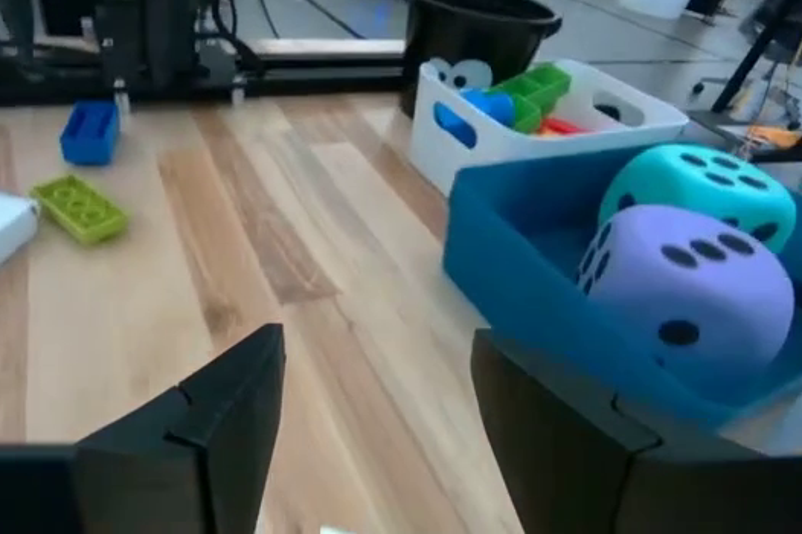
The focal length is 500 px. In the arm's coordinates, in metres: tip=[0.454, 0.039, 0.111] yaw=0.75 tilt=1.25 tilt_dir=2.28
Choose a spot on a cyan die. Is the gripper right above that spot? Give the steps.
Cyan die: pixel (699, 183)
Going straight down, the gripper lands: below the image
Offset right in the image ≈ 0.224 m
Offset up in the image ≈ 0.195 m
Image right, in the arm's axes = (cos(yaw), sin(yaw)) = (cos(0.75), sin(0.75)) = (0.732, 0.682)
Image up, in the arm's axes = (-sin(yaw), cos(yaw)) = (-0.682, 0.732)
Move = offset right × image right + offset up × image up = 0.224 × (0.732, 0.682) + 0.195 × (-0.682, 0.732) = (0.031, 0.296) m
Goal = tip + move = (0.454, 0.039) + (0.031, 0.296) = (0.485, 0.335) m
Length of the move = √(0.031² + 0.296²) = 0.298 m
Lined up (within 0.02 m)? 0.298 ≥ 0.02, so no
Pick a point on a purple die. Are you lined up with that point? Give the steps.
Purple die: pixel (683, 283)
Going straight down, the gripper lands: below the image
Offset right in the image ≈ 0.159 m
Offset up in the image ≈ 0.097 m
Image right, in the arm's axes = (cos(yaw), sin(yaw)) = (cos(0.75), sin(0.75)) = (0.732, 0.682)
Image up, in the arm's axes = (-sin(yaw), cos(yaw)) = (-0.682, 0.732)
Move = offset right × image right + offset up × image up = 0.159 × (0.732, 0.682) + 0.097 × (-0.682, 0.732) = (0.050, 0.179) m
Goal = tip + move = (0.454, 0.039) + (0.050, 0.179) = (0.504, 0.218) m
Length of the move = √(0.050² + 0.179²) = 0.186 m
Lined up (within 0.02 m)? 0.186 ≥ 0.02, so no
